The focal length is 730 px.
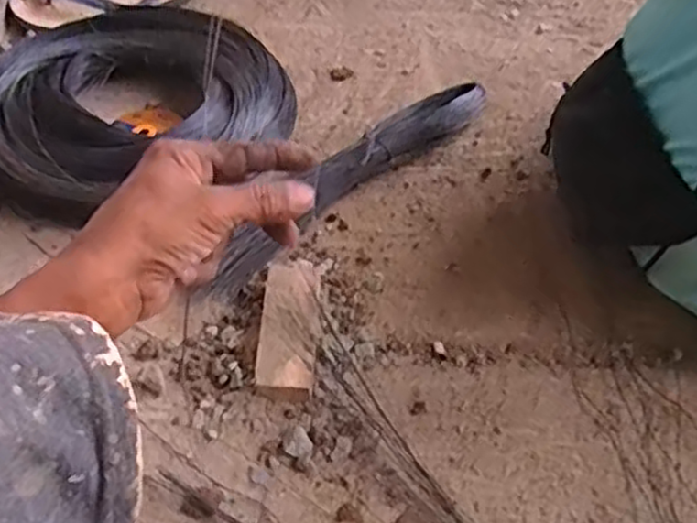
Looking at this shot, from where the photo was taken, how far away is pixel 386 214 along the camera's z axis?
0.829 metres

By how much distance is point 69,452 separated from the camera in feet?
0.748

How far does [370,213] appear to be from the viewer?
2.719 ft

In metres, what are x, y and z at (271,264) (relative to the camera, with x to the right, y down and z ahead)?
(-0.082, 0.003, 0.765)

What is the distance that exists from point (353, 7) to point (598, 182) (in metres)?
0.475

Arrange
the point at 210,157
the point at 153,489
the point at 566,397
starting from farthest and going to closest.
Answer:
the point at 566,397
the point at 153,489
the point at 210,157

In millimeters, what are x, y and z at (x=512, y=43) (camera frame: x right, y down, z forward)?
(223, -298, 1011)

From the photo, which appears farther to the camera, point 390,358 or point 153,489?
point 390,358

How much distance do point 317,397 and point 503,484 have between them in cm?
18.4

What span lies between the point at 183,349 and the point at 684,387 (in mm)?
486

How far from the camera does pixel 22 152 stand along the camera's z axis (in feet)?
2.603

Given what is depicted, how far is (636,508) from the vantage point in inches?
25.08

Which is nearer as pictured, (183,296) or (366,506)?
(366,506)

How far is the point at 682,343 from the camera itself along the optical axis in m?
0.731

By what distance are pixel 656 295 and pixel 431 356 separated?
0.241 meters

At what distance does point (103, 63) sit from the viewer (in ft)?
2.922

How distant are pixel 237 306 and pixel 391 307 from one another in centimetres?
15.9

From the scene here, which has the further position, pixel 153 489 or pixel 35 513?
pixel 153 489

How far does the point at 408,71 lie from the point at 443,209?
0.788 feet

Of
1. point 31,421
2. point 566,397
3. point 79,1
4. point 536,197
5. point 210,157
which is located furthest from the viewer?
point 79,1

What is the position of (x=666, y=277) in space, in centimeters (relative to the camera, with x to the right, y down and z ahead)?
(30.2, 1.5, 70.5)

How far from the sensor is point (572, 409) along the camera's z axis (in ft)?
2.278

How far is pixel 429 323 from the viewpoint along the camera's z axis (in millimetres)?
748
